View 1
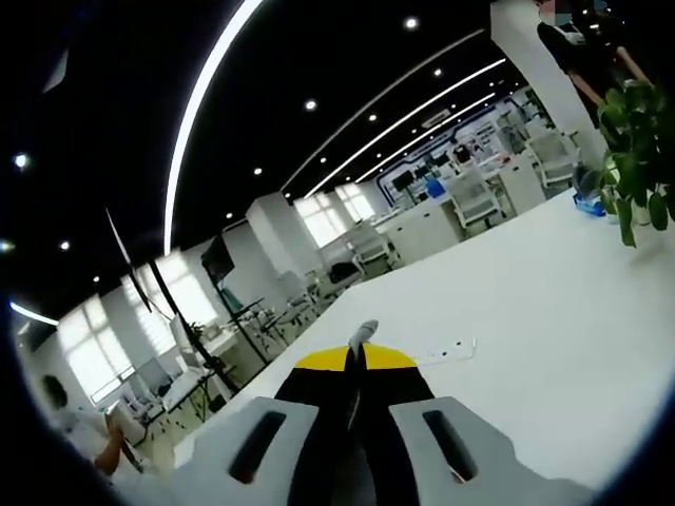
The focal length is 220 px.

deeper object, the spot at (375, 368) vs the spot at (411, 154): The spot at (411, 154).
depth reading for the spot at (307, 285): 389 cm.
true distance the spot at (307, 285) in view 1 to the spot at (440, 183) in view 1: 277 cm.
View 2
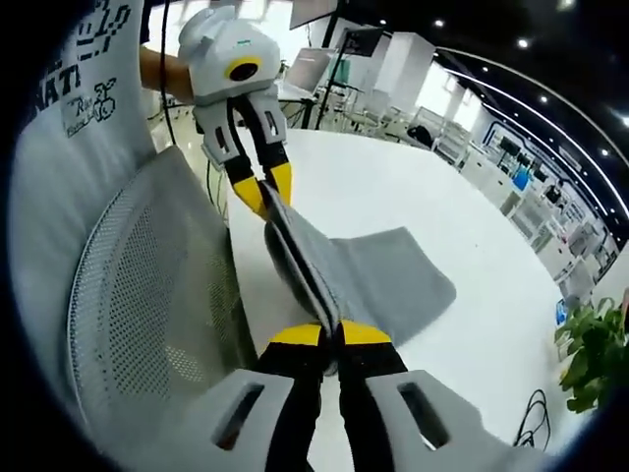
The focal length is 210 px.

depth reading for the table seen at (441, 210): 57 cm.
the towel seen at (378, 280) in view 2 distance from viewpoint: 32 cm.
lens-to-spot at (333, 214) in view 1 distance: 564 cm.
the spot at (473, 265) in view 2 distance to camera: 42 cm.
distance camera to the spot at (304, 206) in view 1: 538 cm.
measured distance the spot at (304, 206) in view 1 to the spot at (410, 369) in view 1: 551 cm.
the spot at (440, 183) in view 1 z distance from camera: 301 cm.
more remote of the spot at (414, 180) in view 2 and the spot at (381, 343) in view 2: The spot at (414, 180) in view 2.
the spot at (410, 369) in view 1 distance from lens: 8 cm.
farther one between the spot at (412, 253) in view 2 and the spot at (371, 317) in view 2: The spot at (412, 253) in view 2.
